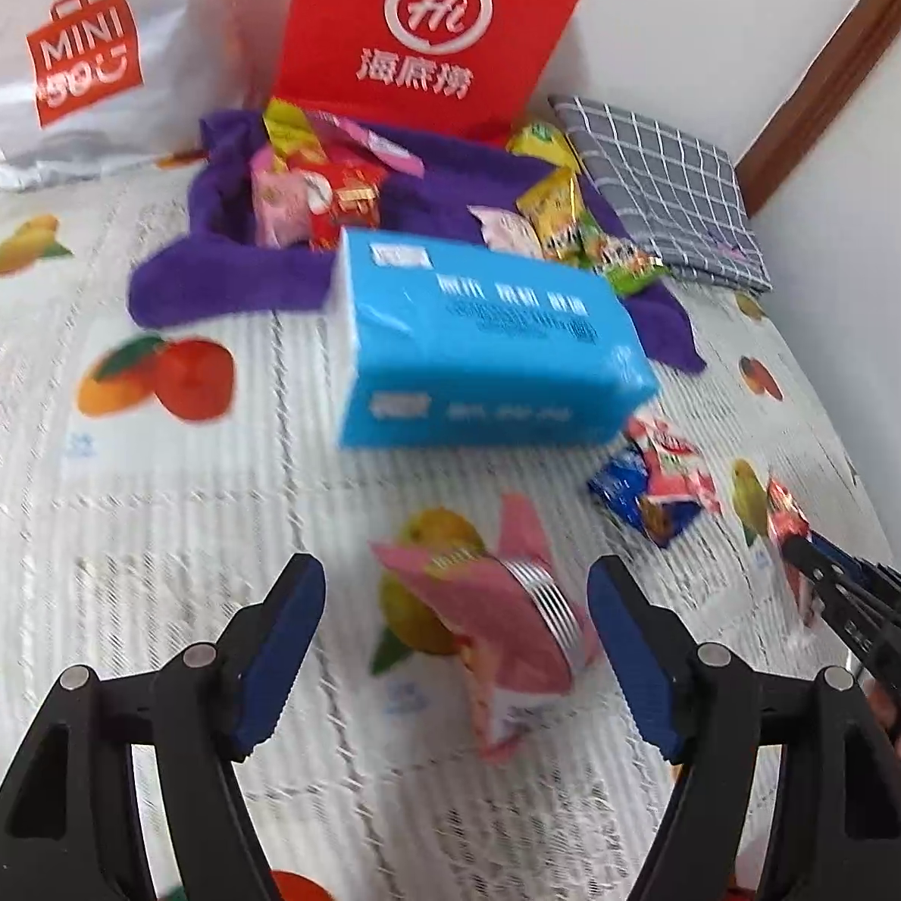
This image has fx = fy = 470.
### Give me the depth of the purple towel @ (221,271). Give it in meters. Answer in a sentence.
From where the picture was taken, the purple towel @ (221,271) is about 0.197 m away.

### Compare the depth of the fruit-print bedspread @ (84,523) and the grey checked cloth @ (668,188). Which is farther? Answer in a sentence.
In terms of distance to the camera, between the fruit-print bedspread @ (84,523) and the grey checked cloth @ (668,188) the larger belongs to the grey checked cloth.

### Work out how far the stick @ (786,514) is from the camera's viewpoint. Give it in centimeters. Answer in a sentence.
The distance from the camera to the stick @ (786,514) is 24.1 cm.

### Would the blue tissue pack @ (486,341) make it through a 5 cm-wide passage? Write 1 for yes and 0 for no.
0

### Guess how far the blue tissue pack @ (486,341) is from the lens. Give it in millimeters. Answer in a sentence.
The range from the camera to the blue tissue pack @ (486,341) is 185 mm.

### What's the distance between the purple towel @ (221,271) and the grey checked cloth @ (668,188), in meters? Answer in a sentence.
The Euclidean distance from the purple towel @ (221,271) to the grey checked cloth @ (668,188) measures 0.513 m.

